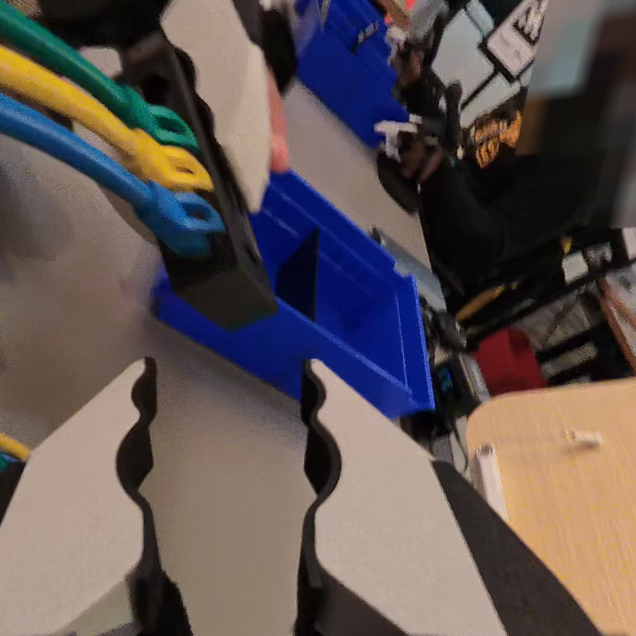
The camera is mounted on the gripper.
### Along the viewing direction, how far away is the point at 358,340? Tell me briefly.
Depth: 64.5 cm.

### From where the camera stands, is the point at 257,228 or the point at 347,397 closer? Answer in a sentence.
That's the point at 347,397.

### So which is further, the point at 106,59 or the point at 538,231? Tell me briefly.
The point at 538,231, I'd say.

### Depth estimate for the point at 458,183, please. Tell me briefly.
About 124.4 cm.

### Estimate depth: the point at 300,23. Answer in a sentence.
The depth is 120.0 cm.

### The point at 257,228 is how far from the point at 538,231? Answer in a sentence.
The distance is about 92.9 cm.

